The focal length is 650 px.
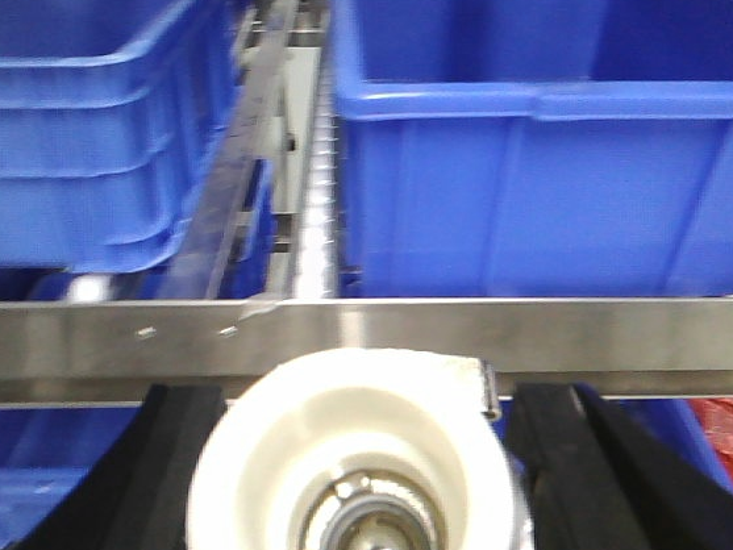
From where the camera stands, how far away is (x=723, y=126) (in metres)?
0.40

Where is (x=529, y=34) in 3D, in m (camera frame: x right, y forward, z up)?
(0.203, 0.807, 0.299)

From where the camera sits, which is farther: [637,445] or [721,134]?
[721,134]

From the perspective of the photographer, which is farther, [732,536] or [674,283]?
[674,283]

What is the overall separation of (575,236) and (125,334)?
1.062ft

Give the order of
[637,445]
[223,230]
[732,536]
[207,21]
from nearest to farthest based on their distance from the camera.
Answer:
[732,536] < [637,445] < [223,230] < [207,21]

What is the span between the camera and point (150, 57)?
1.450 ft

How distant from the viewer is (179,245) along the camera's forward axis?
1.722 feet

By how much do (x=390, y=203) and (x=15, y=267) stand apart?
12.47 inches

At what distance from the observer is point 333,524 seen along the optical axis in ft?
0.35

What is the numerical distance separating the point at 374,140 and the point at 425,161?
35 millimetres

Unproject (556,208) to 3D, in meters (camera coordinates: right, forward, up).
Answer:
(0.127, 0.437, 0.044)

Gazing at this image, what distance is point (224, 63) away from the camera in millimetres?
703

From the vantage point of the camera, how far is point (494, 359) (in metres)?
0.49

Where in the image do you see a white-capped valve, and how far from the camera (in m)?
[340, 466], 0.111 m

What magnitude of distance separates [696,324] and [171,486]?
48.9 centimetres

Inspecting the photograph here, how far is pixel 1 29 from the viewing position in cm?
78.3

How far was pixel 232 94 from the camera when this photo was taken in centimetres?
74.8
